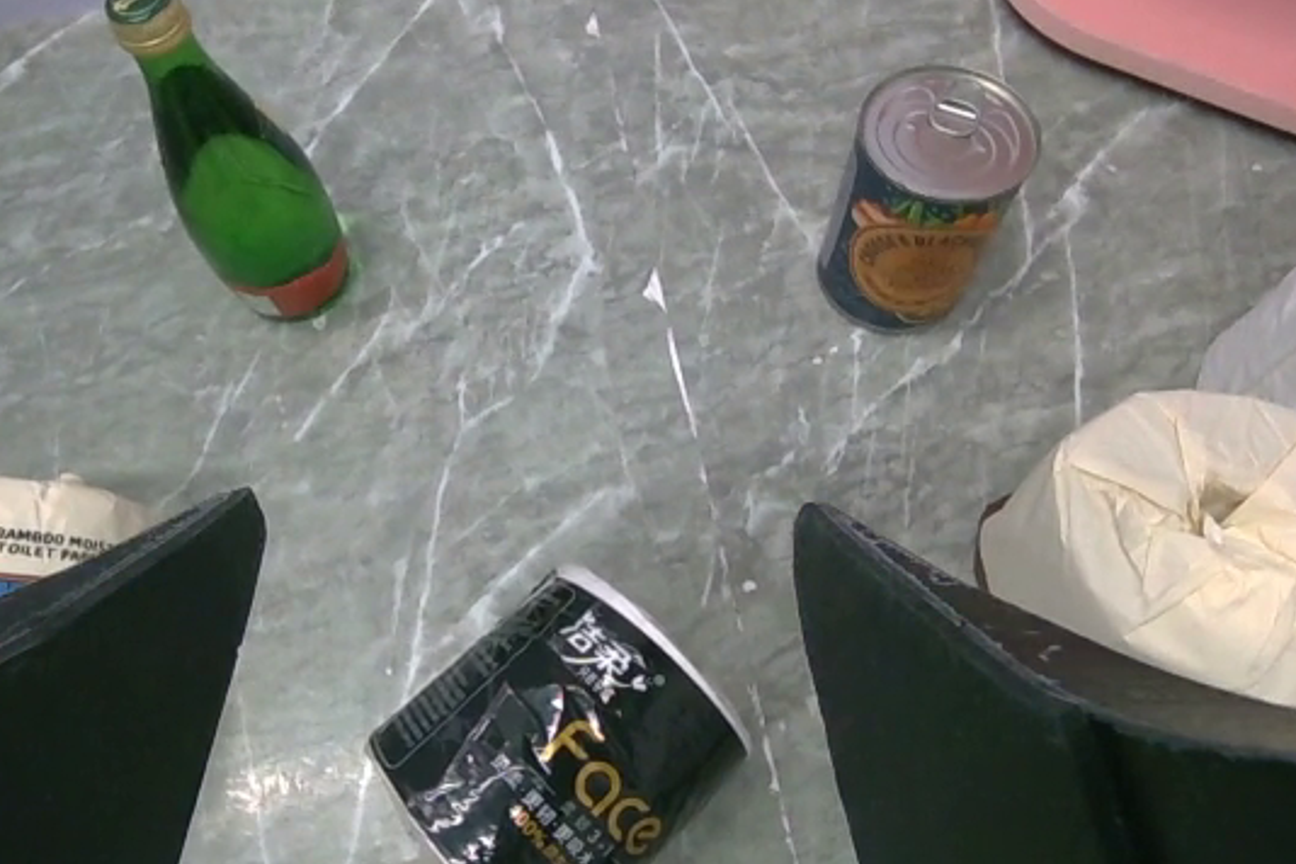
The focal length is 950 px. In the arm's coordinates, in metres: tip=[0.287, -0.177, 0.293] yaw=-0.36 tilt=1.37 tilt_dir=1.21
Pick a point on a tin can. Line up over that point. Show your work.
Tin can: at (945, 149)
Going straight down, the gripper lands at: (562, 723)
Gap right in the picture ≈ 0.157 m
Gap up in the picture ≈ 0.227 m
Picture right, in the arm's axes = (cos(yaw), sin(yaw)) = (cos(-0.36), sin(-0.36)) = (0.936, -0.352)
Picture up, in the arm's axes = (-sin(yaw), cos(yaw)) = (0.352, 0.936)
Move = gap right × picture right + gap up × picture up = 0.157 × (0.936, -0.352) + 0.227 × (0.352, 0.936) = (0.227, 0.157) m
Target = tip + move = (0.287, -0.177) + (0.227, 0.157) = (0.514, -0.020) m
Distance to move = √(0.227² + 0.157²) = 0.276 m
Lined up to begin with (within 0.02 m)? 0.276 ≥ 0.02, so no
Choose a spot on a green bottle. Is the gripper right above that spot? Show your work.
Green bottle: at (256, 207)
Going straight down, the gripper lands at: (562, 723)
Gap right in the picture ≈ -0.140 m
Gap up in the picture ≈ 0.223 m
Picture right, in the arm's axes = (cos(yaw), sin(yaw)) = (cos(-0.36), sin(-0.36)) = (0.936, -0.352)
Picture up, in the arm's axes = (-sin(yaw), cos(yaw)) = (0.352, 0.936)
Move = gap right × picture right + gap up × picture up = -0.140 × (0.936, -0.352) + 0.223 × (0.352, 0.936) = (-0.053, 0.258) m
Target = tip + move = (0.287, -0.177) + (-0.053, 0.258) = (0.234, 0.081) m
Distance to move = √((-0.053)² + 0.258²) = 0.263 m
Lined up (within 0.02 m)? 0.263 ≥ 0.02, so no
